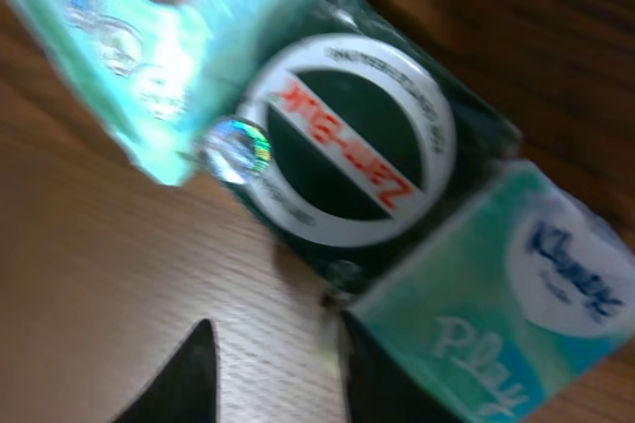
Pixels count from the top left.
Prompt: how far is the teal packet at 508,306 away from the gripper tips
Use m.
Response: I'd put it at 0.059 m.

